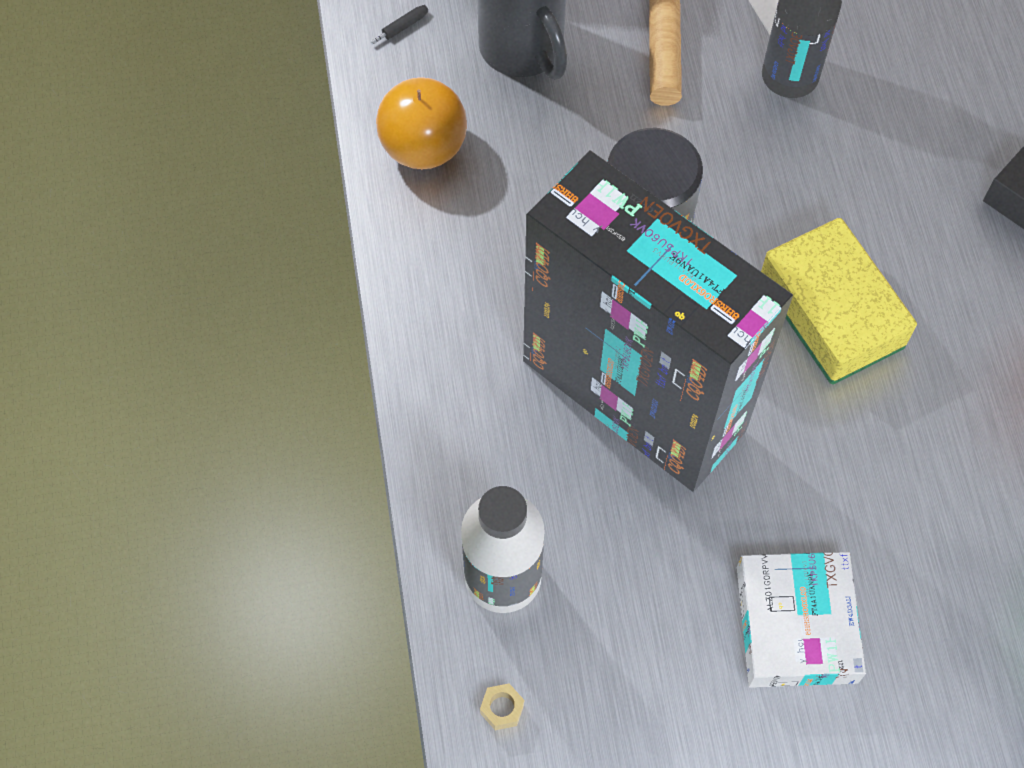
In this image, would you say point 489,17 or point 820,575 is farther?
point 489,17

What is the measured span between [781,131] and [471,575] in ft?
1.484

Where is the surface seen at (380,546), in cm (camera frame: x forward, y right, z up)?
(207.1, -17.1, -21.2)

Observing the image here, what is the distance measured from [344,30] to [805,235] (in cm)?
41.2

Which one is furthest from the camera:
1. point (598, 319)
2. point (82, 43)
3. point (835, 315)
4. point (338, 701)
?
point (82, 43)

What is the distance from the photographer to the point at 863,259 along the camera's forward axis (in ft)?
3.781

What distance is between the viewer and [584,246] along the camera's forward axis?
962mm

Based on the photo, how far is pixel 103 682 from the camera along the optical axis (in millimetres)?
1994

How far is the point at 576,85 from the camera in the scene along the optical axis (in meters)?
1.264

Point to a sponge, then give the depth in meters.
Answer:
[839,301], 1.138 meters

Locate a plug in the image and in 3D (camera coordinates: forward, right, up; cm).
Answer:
(402,23), at (127.8, -8.8, 29.0)

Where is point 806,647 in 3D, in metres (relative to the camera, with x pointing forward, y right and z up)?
(1.043, 0.193, -0.173)

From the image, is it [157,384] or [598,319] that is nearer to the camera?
[598,319]

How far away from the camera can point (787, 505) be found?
3.654ft

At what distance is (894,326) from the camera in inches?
44.47

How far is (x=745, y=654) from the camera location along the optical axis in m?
1.067

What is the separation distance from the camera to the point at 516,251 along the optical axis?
120.0cm

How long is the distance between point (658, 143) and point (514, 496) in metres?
0.282

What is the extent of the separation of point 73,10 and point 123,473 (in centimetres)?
77.9
